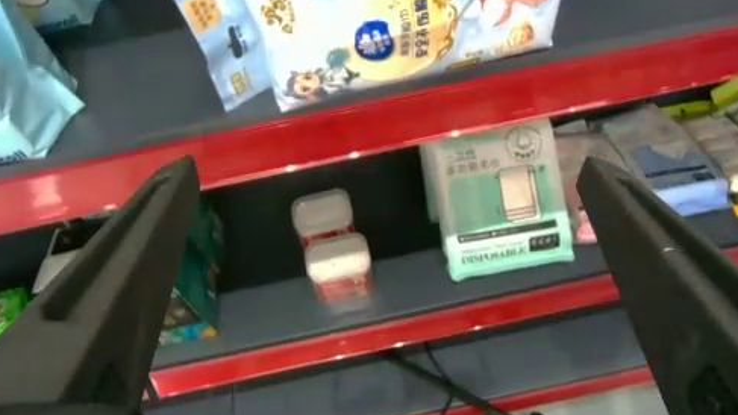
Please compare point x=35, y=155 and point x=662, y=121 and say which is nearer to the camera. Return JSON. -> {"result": "point x=35, y=155"}
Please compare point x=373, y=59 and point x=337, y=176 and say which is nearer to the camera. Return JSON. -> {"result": "point x=373, y=59"}
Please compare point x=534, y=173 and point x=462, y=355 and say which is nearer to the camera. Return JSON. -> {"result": "point x=534, y=173"}
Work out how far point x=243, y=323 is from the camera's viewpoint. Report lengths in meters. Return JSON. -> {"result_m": 0.684}
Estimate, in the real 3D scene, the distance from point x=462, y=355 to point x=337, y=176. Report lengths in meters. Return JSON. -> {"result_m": 0.479}
